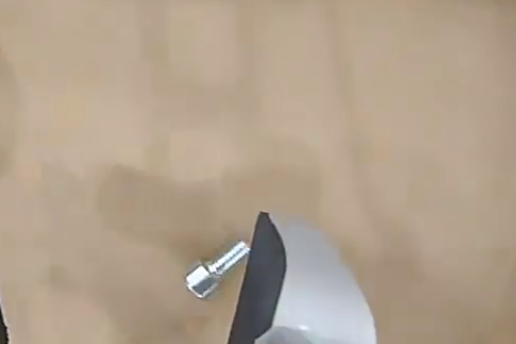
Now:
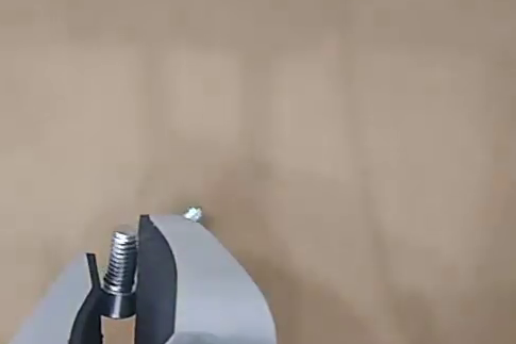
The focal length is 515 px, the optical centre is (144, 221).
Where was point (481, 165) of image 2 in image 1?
[500, 200]
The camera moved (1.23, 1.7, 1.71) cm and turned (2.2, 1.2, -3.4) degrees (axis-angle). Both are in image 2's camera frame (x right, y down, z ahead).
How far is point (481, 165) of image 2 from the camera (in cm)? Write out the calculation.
Match in image 1: (500, 200)
Lens distortion: too large to triangulate
Depth by eye ≈ 10.9 cm
